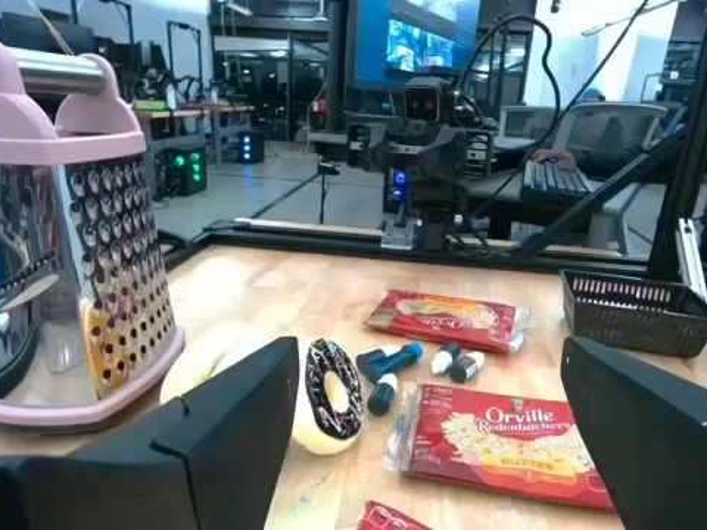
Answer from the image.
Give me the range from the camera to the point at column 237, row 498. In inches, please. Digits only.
3.0
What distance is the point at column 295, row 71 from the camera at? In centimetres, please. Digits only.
505.8
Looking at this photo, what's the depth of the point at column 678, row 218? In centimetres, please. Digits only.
67.2
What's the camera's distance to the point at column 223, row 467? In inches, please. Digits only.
2.8
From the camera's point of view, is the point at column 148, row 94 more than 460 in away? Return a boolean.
False
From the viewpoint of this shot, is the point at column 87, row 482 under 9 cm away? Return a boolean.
True
